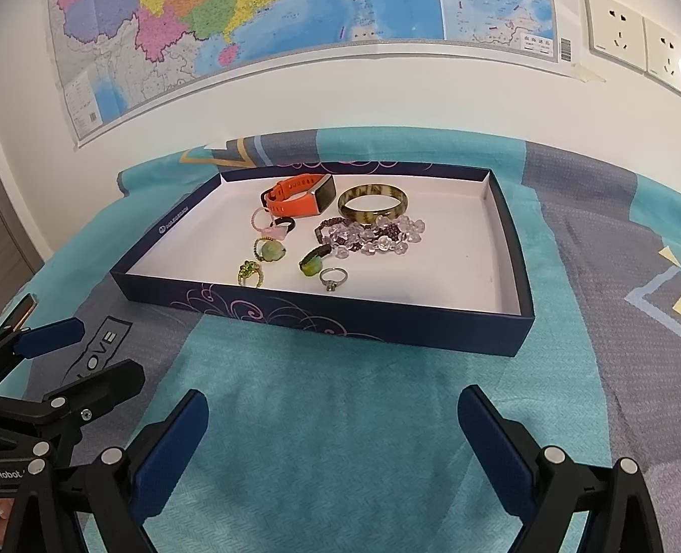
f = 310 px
### In three-dimensional space, how far apart are point (403, 227) and point (79, 217), in cm?
approximately 94.7 cm

### Where along the depth axis is point (318, 199), counting from the camera, in cm?
approximately 26.3 cm

### Estimate depth: point (321, 388). Give it in cm.
approximately 14.6 cm

### From the camera, how far is point (403, 227), in cm?
approximately 22.3 cm

